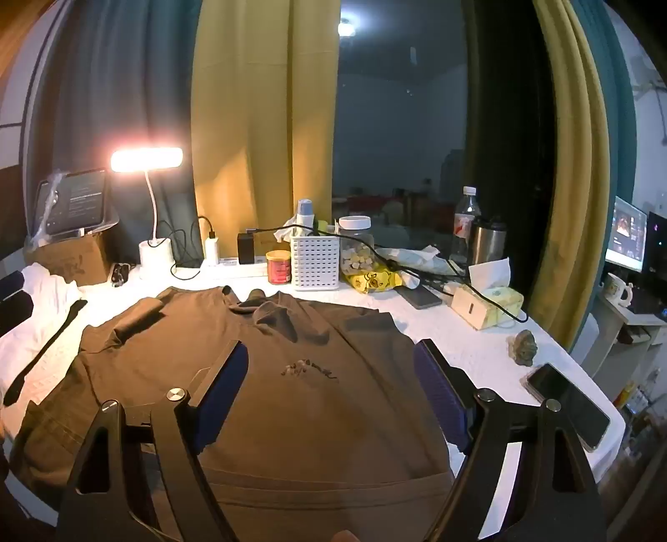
- Report the depth value at the spot at (396, 174). [millimeters] Reply in plain English.
- The spot at (396, 174) appears at a camera distance of 764 mm.
- Which is more close to camera, the spot at (407, 473) or the spot at (200, 212)? Reply in plain English.
- Comparing how far the spot at (407, 473) and the spot at (200, 212) are from the camera, the nearer is the spot at (407, 473).
- Is the spot at (254, 316) farther from the camera than the spot at (461, 380), or is it the other way around? Reply in plain English.
- Between the spot at (254, 316) and the spot at (461, 380), the one lying at greater depth is the spot at (254, 316).
- Quick one: depth of the spot at (527, 347) (millimeters)? Reply in plain English.
- The z-distance from the camera to the spot at (527, 347) is 279 mm.
- If you measured straight from the spot at (254, 316) to the spot at (396, 174) with a ruler, what would you get (millimeters)? Reply in plain English.
- The distance from the spot at (254, 316) to the spot at (396, 174) is 632 mm.
- Estimate depth: the spot at (296, 374). [millimeters] Reply in plain English.
- Along the camera's viewing axis, the spot at (296, 374) is 298 mm out.
